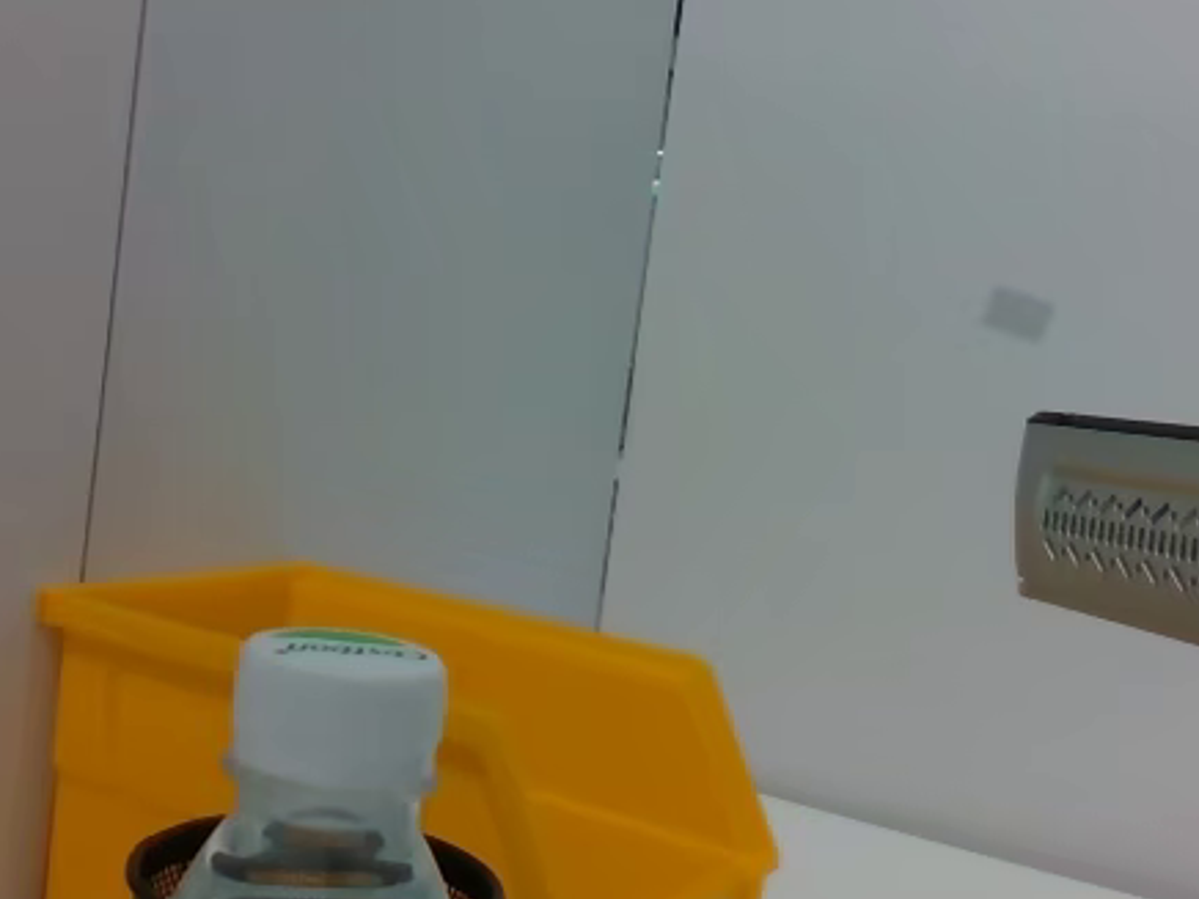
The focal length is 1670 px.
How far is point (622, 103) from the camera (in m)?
0.863
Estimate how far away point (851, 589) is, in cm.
85.8
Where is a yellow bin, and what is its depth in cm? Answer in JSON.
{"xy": [592, 776], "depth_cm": 59.4}
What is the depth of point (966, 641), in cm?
83.0
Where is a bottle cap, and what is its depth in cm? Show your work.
Location: (334, 707)
Opposite edges: (234, 700), (444, 719)
Size in the image = √((444 − 234)² + (719 − 700)²) = 211 px
Actual size ≈ 3.1 cm
Depth = focal length × actual size ÷ size in the image = 1670 × 3.1 ÷ 211 = 24.5 cm
